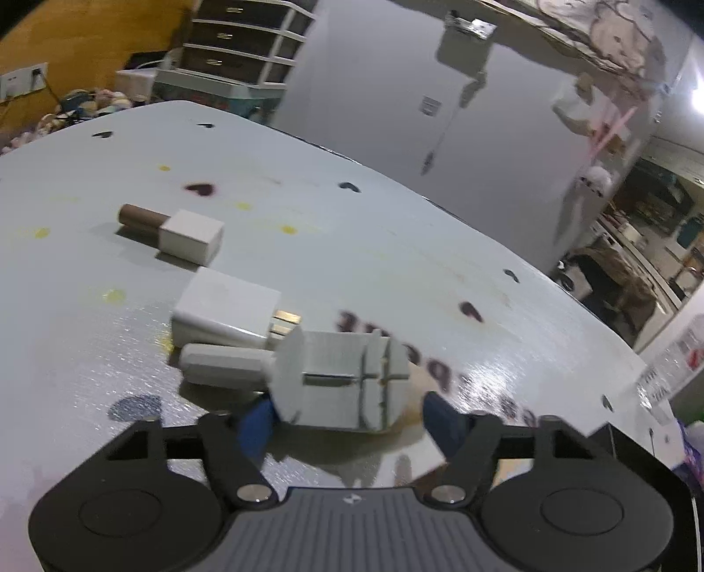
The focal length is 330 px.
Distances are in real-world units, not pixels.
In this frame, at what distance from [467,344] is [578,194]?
3.112 feet

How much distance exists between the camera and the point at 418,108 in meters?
0.84

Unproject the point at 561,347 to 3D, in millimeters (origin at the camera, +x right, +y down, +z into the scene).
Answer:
(259, 33, 343)

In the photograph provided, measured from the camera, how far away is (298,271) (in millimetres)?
244

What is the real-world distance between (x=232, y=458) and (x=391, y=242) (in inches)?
11.60

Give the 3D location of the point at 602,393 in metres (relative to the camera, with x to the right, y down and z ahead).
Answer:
(0.317, 0.091, 0.318)

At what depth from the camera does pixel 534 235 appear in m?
0.96

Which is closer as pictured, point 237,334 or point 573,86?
point 237,334

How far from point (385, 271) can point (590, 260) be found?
0.98 meters

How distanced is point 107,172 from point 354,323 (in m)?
0.29

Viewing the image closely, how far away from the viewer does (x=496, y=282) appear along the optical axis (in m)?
0.38

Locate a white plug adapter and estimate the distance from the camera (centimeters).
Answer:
(224,308), 15.7 centimeters

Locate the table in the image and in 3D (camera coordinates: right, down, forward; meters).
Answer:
(395,255), at (0.044, -0.065, 0.318)

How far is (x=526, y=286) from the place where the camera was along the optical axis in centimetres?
41.8

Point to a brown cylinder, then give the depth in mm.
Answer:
(142, 218), 191 mm

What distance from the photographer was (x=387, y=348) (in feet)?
0.46

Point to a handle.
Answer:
(224,366)

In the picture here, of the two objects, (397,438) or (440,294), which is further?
(440,294)

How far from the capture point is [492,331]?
0.30 meters

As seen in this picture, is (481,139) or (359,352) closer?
(359,352)

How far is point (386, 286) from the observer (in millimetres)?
276
